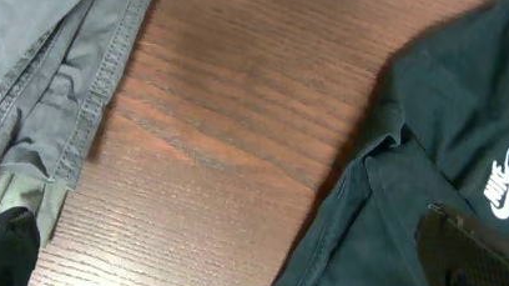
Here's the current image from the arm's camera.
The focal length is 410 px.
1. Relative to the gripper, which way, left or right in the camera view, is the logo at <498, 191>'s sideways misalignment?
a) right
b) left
a
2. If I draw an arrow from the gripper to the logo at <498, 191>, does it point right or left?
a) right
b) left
a
